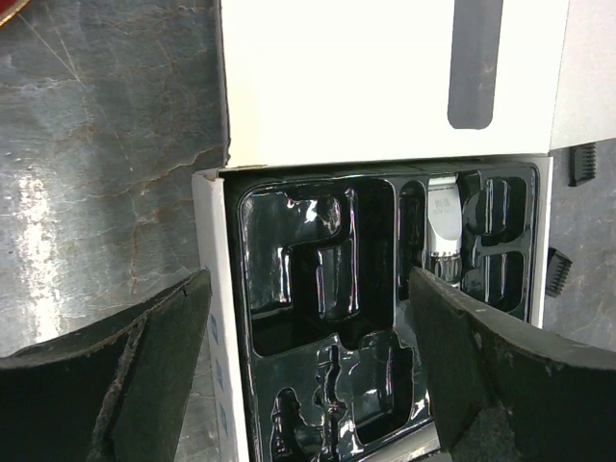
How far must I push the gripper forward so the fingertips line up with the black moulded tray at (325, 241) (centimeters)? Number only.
8.3

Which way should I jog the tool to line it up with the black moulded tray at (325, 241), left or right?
right

